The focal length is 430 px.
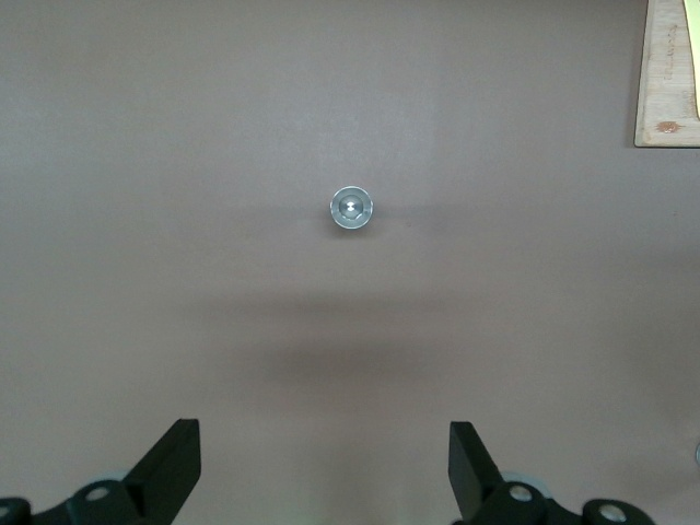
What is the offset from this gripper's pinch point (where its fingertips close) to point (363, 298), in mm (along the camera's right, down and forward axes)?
(25, -18, 450)

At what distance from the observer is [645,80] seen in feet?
1.838

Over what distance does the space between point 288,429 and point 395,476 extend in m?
0.187

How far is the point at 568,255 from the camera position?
61.0 cm

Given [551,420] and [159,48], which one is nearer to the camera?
[159,48]

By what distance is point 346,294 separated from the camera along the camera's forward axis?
0.613 metres

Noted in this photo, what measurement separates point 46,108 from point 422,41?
0.506 meters

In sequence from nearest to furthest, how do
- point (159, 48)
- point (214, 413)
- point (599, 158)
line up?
point (159, 48)
point (599, 158)
point (214, 413)

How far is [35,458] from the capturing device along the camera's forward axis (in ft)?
2.127

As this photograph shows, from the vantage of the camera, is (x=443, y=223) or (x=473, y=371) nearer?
(x=443, y=223)

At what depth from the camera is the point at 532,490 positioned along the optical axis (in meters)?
0.105

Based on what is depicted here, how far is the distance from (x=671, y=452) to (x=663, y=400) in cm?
9.1

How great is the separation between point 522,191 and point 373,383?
0.351 metres

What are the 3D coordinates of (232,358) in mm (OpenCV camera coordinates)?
(-180, 135, 627)

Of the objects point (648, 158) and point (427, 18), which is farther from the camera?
point (648, 158)

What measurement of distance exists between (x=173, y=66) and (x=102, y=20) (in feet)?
0.336

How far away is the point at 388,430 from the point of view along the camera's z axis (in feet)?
2.144

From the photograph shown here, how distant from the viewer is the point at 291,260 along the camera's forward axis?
0.602 m

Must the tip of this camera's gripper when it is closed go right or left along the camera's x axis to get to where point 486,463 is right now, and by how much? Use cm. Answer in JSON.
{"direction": "right", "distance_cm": 4.8}

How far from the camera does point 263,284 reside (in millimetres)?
607

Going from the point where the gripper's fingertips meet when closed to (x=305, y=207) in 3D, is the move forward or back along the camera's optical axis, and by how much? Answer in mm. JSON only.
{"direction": "forward", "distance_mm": 424}

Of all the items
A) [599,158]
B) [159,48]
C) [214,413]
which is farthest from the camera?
[214,413]

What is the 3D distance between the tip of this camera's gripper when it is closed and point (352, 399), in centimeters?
49.8

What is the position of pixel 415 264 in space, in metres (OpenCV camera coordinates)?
(0.087, -0.004, 0.607)

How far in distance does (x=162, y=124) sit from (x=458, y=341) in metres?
0.516

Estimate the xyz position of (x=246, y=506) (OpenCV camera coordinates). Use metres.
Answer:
(-0.171, 0.383, 0.672)

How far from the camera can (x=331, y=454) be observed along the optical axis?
0.659 m
